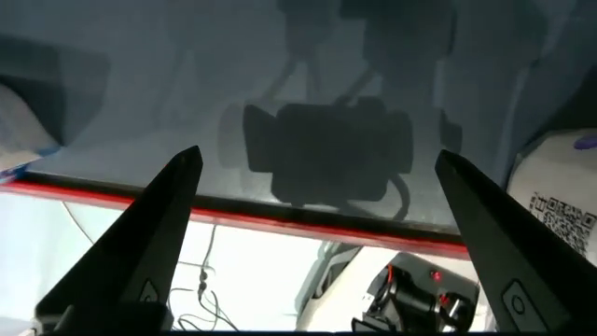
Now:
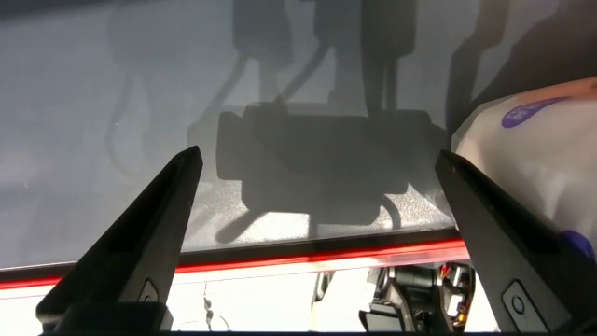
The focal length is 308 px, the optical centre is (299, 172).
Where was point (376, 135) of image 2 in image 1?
[511, 148]
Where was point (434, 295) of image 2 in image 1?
[430, 320]
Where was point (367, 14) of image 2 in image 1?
[538, 38]
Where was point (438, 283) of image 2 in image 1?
[436, 309]
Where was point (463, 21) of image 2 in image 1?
out of view
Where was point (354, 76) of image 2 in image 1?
[508, 90]
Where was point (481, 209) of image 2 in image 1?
on the gripper
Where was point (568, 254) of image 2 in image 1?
on the gripper
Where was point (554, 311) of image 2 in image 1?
on the gripper
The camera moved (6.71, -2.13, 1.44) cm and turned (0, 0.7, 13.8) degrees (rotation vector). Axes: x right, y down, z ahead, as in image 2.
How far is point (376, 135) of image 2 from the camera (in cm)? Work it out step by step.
Same point in image 1: (511, 148)
Lens distortion: small
Without the rotation = (511, 148) rotated by (0, -0.7, -13.8) degrees = (494, 99)
Shift in x = 494 - 376 = 118 px
Pixels from centre = 494 - 299 = 195 px
Depth = (focal length × move right - pixels from centre × move ahead) / shift = (308 × 6.71 - 195 × 1.44) / 118 = (2066.68 - 280.8) / 118 = 1785.88 / 118 = 15.1 cm
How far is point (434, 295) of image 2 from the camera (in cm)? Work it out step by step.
Same point in image 1: (430, 320)
Lens distortion: small
Without the rotation = (430, 320) rotated by (0, -0.7, -13.8) degrees = (457, 284)
Shift in x = 457 - 434 = 23 px
Pixels from centre = 457 - 299 = 158 px
Depth = (focal length × move right - pixels from centre × move ahead) / shift = (308 × 6.71 - 158 × 1.44) / 23 = (2066.68 - 227.52) / 23 = 1839.16 / 23 = 80.0 cm
